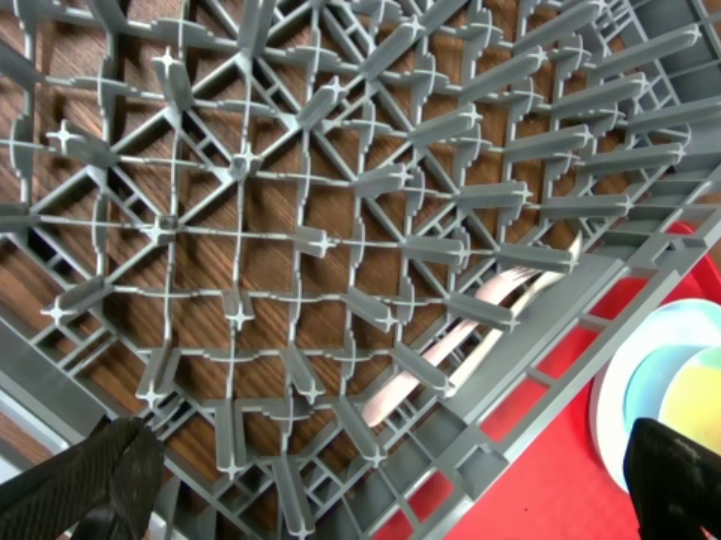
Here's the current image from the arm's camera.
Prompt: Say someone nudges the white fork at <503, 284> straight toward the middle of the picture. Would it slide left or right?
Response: Left

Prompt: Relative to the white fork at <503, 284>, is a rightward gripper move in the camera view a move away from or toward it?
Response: Toward

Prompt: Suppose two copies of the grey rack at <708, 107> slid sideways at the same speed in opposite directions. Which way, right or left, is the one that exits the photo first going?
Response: Right

